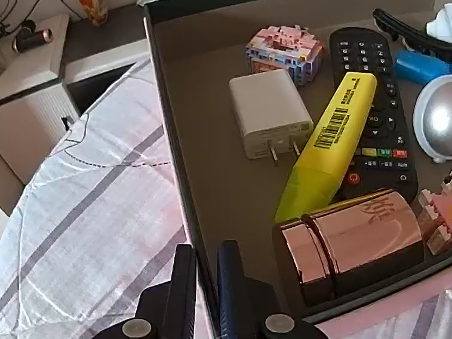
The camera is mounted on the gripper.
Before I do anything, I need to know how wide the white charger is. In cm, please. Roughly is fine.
4 centimetres.
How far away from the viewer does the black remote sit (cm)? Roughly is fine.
18 centimetres.
